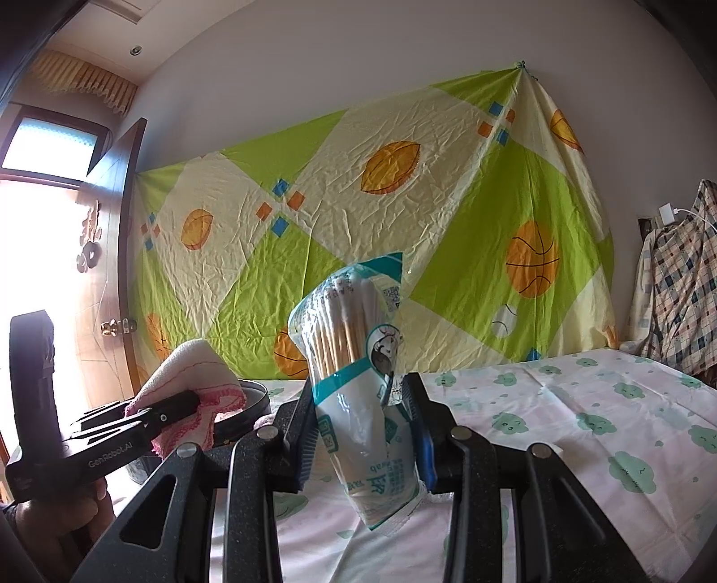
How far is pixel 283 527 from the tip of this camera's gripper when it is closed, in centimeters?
16.2

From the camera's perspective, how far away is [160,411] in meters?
0.142

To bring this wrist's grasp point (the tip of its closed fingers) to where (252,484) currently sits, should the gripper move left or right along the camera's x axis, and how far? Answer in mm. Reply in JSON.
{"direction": "left", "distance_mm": 28}

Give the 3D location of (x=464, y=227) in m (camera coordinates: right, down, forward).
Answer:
(0.210, -0.167, 0.522)

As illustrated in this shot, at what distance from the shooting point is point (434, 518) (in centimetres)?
16.4

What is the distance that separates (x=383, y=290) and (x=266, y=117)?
2.630 feet

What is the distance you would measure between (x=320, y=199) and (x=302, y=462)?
593 millimetres

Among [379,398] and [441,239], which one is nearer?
[379,398]

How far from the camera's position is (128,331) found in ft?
2.449

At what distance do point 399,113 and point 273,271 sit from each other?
0.488m

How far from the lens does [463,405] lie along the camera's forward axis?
0.379 metres

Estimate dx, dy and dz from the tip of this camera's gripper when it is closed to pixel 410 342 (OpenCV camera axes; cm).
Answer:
(10.4, 3.6, 45.5)

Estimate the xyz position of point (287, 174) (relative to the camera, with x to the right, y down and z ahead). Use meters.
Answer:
(-0.179, -0.328, 0.597)

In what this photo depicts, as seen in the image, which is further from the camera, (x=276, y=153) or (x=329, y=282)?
(x=276, y=153)

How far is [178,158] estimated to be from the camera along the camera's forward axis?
71.2 cm

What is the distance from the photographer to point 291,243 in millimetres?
603

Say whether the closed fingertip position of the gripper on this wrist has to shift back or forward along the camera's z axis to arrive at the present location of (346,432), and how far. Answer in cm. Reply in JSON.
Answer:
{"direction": "back", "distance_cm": 4.5}

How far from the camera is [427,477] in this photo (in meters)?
0.068

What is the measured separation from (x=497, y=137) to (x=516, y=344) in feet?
1.530

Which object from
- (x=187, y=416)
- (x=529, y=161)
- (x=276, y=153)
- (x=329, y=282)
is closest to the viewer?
(x=329, y=282)

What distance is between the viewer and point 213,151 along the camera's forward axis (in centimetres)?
66.8

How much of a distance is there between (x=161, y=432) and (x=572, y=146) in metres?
0.843

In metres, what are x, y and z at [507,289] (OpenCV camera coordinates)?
(0.306, -0.042, 0.518)

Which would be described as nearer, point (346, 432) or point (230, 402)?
point (346, 432)

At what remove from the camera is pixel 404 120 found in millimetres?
528

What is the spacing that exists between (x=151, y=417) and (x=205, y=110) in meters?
1.050

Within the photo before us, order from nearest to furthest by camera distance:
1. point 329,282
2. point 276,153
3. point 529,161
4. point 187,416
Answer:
point 329,282, point 187,416, point 529,161, point 276,153
